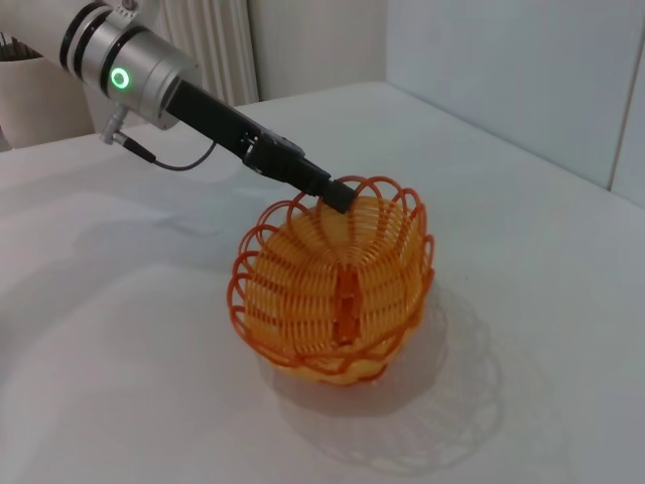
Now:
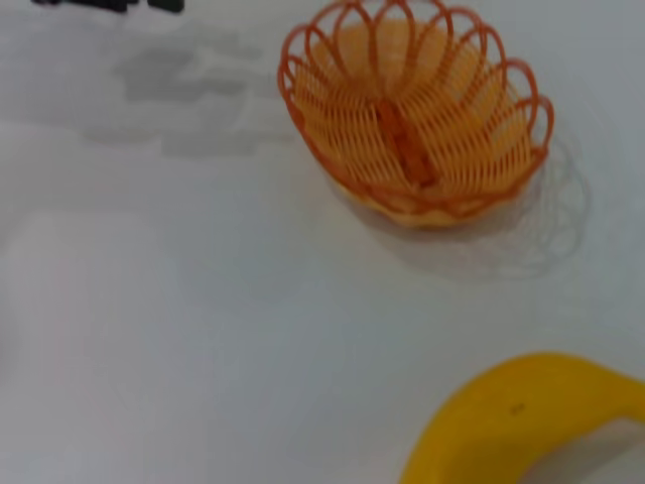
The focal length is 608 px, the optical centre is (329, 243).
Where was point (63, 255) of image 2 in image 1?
[64, 384]
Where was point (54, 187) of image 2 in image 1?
[74, 327]
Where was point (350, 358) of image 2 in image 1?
out of view
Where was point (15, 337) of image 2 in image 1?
[1, 448]
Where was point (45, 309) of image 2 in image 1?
[35, 428]
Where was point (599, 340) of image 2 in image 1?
out of view
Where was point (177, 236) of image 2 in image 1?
[167, 379]
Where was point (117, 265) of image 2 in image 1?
[107, 398]
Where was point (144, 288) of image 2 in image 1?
[125, 421]
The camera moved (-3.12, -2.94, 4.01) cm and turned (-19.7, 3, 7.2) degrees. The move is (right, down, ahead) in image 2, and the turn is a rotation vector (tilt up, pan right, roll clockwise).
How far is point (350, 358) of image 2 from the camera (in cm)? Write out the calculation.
Same point in image 1: out of view, so can't triangulate
Depth: about 27.1 cm
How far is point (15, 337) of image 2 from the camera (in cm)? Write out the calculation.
Same point in image 1: (1, 448)
Lens distortion: small
With the camera's turn undone = (1, 448) rotated by (19.7, -3, -7.2) degrees = (-4, 274)
Shift in y = 274 - 337 = -63 px
Pixels from centre = 274 - 243 = 31 px
Depth = (focal length * move down - pixels from centre * move ahead) / shift = (608 * (-2.94) - 31 * 4.01) / (-63) = (-1787.52 - 124.31) / (-63) = -1911.83 / (-63) = 30.3 cm
